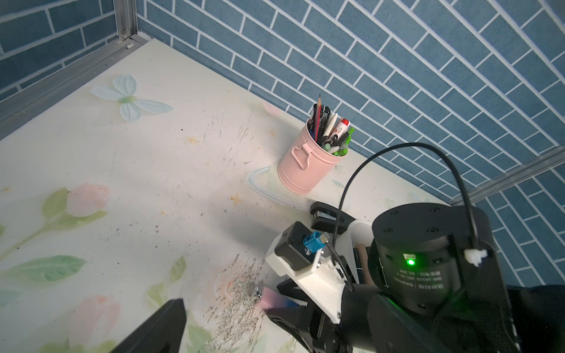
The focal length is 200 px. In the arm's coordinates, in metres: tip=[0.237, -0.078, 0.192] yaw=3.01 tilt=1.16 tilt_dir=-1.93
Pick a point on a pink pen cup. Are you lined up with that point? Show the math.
Pink pen cup: pixel (307, 163)
Going straight down, the gripper lands at: (201, 328)
Offset right in the picture ≈ 0.121 m
Offset up in the picture ≈ 0.232 m
Picture right, in the arm's axes = (cos(yaw), sin(yaw)) = (cos(3.01), sin(3.01)) = (-0.991, 0.131)
Picture up, in the arm's axes = (-sin(yaw), cos(yaw)) = (-0.131, -0.991)
Move = offset right × picture right + offset up × picture up = 0.121 × (-0.991, 0.131) + 0.232 × (-0.131, -0.991) = (-0.150, -0.214) m
Target = tip + move = (0.237, -0.078) + (-0.150, -0.214) = (0.087, -0.292) m
Distance to move = √((-0.150)² + (-0.214)²) = 0.261 m
Lined up (within 0.02 m)? 0.261 ≥ 0.02, so no
